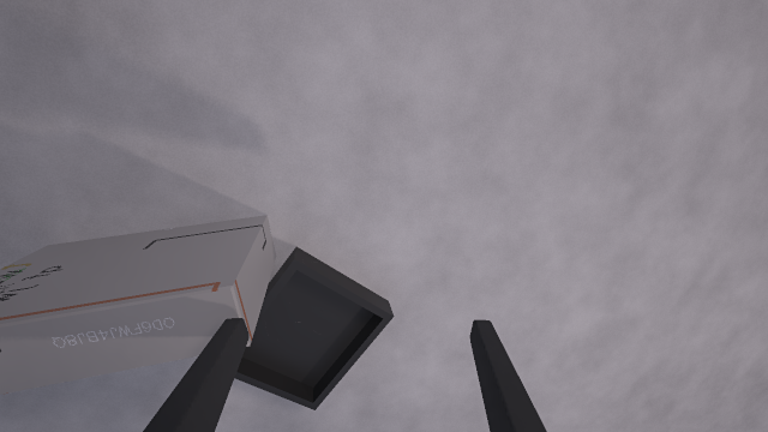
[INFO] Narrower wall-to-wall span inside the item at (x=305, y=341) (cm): 6.6
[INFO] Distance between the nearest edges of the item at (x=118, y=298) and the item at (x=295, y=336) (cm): 0.7
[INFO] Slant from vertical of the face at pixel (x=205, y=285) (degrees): 1
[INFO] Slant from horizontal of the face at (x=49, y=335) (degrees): 0
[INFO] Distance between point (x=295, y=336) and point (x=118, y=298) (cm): 12.0
